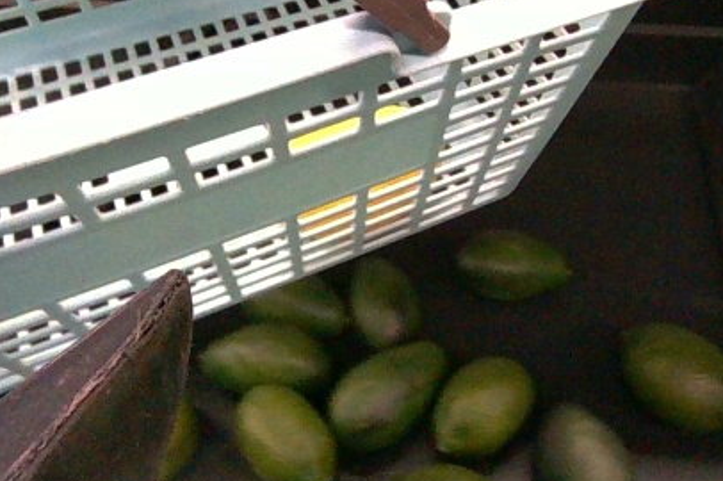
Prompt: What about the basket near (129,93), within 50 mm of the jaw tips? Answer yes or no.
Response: no

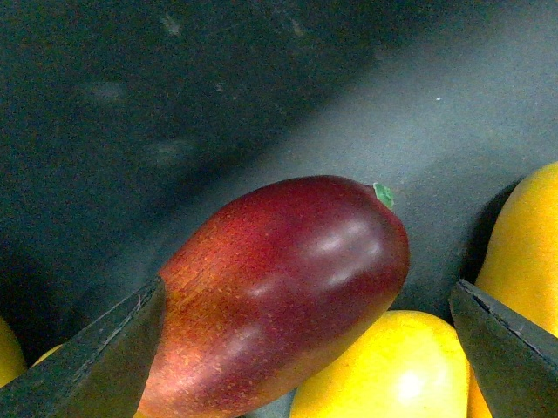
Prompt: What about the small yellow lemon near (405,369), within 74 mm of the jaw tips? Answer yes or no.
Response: yes

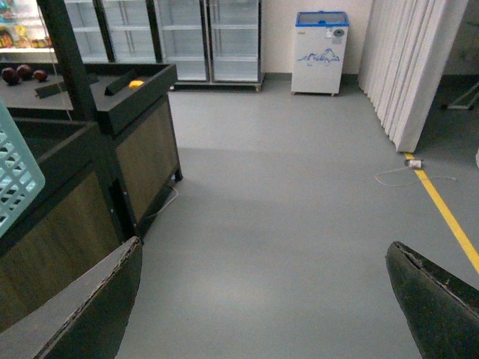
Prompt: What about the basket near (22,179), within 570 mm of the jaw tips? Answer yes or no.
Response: yes

